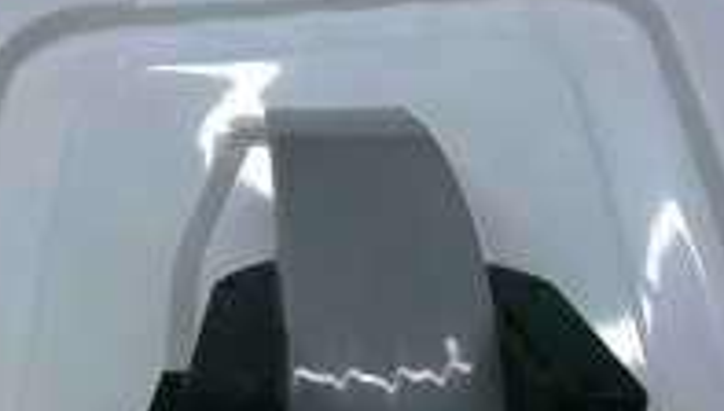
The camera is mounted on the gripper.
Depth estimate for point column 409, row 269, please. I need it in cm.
9.4 cm
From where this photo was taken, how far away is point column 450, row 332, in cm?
8.8 cm
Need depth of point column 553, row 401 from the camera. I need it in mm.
75 mm
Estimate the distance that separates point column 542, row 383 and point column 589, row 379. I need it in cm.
0.5 cm
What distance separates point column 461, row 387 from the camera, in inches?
3.3 in
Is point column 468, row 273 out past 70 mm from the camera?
yes
